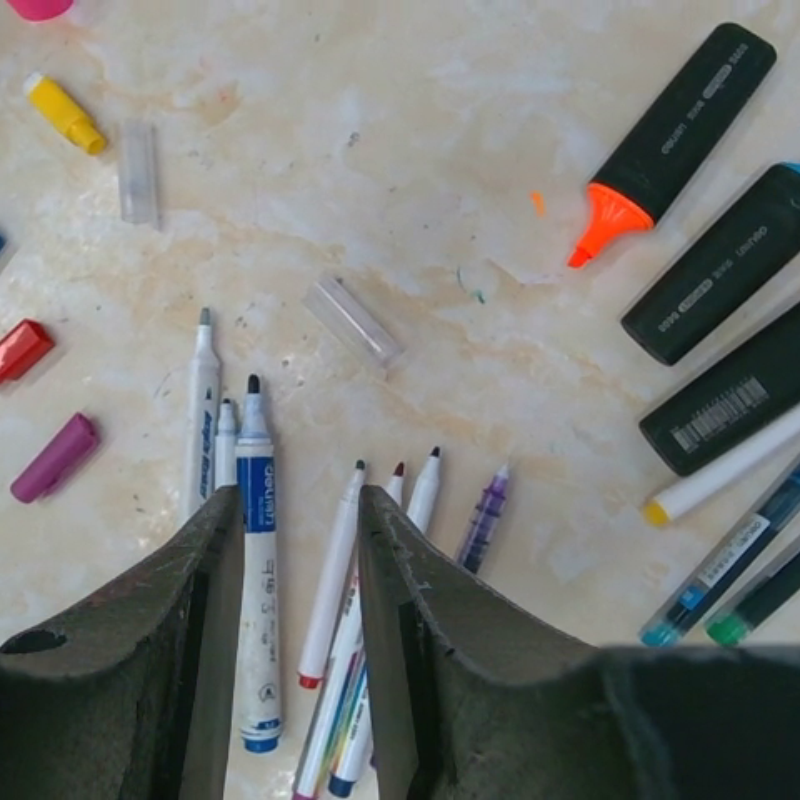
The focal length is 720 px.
Still short of the red cap at (27, 342) after the jaws advance 5.7 cm straight ahead?
A: Yes B: No
Answer: A
How far ahead, along the approach direction, is the dark purple pen cap at (72, 445) from the gripper fingers?
A: 16.0 cm B: 9.0 cm
Answer: B
Would the gripper have to move left or right to meet the dark purple pen cap at (72, 445)?
A: left B: right
Answer: A
